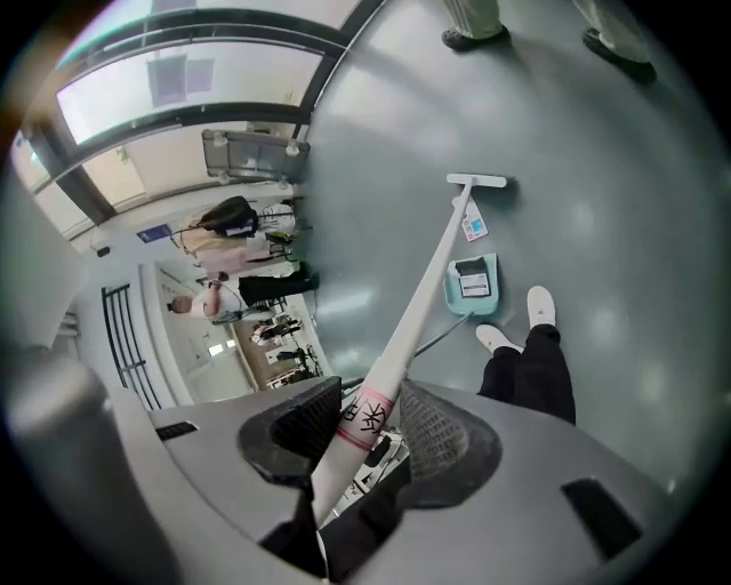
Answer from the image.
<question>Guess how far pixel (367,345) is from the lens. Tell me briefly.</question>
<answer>67.6 inches or so.</answer>
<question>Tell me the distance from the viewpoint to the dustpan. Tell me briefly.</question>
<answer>Roughly 28.6 inches from the viewpoint.</answer>
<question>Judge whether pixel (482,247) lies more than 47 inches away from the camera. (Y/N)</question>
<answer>N</answer>
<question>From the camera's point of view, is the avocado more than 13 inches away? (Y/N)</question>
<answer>No avocado in view, so I can't say.</answer>
